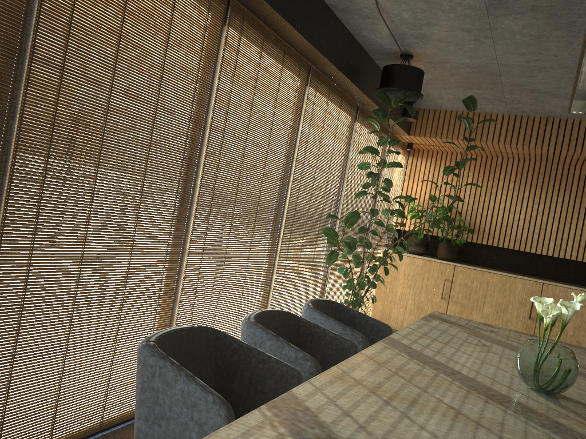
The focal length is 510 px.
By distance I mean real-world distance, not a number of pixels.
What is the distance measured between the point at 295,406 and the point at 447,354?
5.16 feet

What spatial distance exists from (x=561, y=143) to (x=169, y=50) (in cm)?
568

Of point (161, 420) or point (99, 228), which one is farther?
point (99, 228)

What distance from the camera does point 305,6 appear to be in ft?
13.7

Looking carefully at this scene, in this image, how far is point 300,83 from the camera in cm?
483

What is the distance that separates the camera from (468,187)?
27.5ft

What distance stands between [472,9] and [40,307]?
12.6 ft

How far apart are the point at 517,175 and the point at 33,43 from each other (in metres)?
7.44

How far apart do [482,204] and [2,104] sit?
7.43 meters

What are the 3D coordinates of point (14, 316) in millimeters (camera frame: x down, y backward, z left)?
(489, -2541, 1394)

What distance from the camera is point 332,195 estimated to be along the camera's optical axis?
238 inches

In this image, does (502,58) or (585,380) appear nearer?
(585,380)

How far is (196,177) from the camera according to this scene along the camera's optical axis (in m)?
3.66

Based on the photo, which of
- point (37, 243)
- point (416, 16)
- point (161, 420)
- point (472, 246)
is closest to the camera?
point (161, 420)

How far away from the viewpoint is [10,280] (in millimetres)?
2483

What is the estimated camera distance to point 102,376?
3.16 meters

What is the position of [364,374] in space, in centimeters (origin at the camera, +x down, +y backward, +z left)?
(72, -236, -33)

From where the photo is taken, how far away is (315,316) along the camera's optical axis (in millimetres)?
3819

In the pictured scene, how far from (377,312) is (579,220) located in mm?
3374

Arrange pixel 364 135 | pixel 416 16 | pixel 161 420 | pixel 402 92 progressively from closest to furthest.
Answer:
1. pixel 161 420
2. pixel 416 16
3. pixel 402 92
4. pixel 364 135

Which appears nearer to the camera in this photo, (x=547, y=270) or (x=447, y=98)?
(x=447, y=98)

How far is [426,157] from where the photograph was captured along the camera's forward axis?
8720mm

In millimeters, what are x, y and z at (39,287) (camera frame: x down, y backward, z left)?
(353, -2638, 1320)
